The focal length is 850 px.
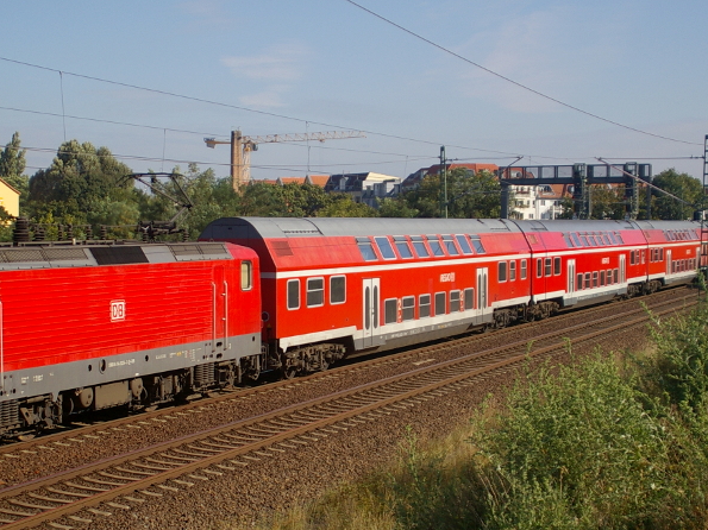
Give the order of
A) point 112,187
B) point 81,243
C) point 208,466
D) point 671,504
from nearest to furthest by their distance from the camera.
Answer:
point 671,504, point 208,466, point 81,243, point 112,187

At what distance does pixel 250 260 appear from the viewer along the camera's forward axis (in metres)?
18.2

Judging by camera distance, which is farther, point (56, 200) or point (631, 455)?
point (56, 200)

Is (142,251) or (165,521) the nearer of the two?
(165,521)

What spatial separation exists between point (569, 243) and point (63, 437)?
78.3 feet

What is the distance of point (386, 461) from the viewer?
12809mm

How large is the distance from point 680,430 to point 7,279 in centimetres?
968

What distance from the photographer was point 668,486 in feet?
23.2

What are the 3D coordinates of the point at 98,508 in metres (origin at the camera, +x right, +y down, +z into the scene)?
(-3.28, 3.12, 10.59)

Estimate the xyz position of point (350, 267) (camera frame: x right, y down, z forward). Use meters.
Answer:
(-0.10, 0.08, 20.78)

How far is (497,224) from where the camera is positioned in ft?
97.6

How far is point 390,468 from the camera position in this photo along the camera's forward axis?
1186cm

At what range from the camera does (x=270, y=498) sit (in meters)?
11.3

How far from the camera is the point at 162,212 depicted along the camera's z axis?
4392 cm

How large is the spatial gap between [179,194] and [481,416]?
31189mm

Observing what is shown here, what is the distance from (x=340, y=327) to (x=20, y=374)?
9183 mm

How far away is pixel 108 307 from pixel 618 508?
9.55 metres

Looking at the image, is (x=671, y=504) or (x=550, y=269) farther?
(x=550, y=269)

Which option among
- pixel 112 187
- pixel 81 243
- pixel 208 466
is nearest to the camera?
pixel 208 466

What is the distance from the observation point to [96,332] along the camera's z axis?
14.2 metres

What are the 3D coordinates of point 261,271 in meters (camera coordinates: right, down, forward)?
(-2.07, 0.15, 18.81)

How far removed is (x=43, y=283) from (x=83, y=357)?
5.05 ft

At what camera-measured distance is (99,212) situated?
149 feet
